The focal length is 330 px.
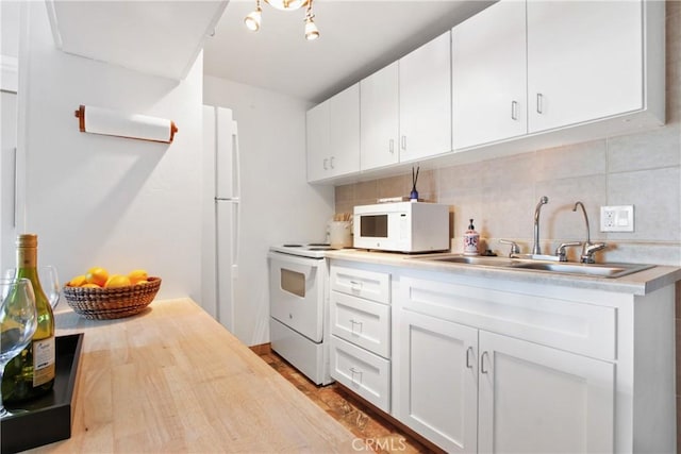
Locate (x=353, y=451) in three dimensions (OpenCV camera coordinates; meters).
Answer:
(0.02, 0.30, 0.45)

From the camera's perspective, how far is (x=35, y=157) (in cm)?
119

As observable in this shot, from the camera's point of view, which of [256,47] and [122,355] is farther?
[256,47]

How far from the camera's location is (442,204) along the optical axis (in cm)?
218

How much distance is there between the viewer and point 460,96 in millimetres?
1800

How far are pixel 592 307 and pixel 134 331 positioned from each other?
1434 millimetres

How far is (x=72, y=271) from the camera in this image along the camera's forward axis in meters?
1.25

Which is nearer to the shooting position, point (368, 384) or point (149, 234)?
point (149, 234)

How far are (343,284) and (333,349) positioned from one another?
0.48 meters

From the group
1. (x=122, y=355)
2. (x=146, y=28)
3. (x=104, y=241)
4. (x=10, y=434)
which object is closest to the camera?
(x=10, y=434)

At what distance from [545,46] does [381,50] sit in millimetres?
1157

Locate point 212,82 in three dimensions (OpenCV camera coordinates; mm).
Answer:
(-1052, -1188, 2746)

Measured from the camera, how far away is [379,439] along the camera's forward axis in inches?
69.9

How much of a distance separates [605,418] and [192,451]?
125cm

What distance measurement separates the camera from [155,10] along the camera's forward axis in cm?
99

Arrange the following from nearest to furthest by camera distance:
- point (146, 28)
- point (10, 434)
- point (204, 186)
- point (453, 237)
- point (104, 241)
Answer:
point (10, 434) → point (146, 28) → point (104, 241) → point (204, 186) → point (453, 237)

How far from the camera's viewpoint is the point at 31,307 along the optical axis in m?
0.52

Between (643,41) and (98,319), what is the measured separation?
6.90ft

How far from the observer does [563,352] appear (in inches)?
45.8

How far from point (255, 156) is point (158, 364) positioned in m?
2.42

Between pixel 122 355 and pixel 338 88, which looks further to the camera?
pixel 338 88

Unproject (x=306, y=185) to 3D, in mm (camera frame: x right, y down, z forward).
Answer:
(-322, -399, 3217)

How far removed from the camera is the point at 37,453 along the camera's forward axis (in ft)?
1.50
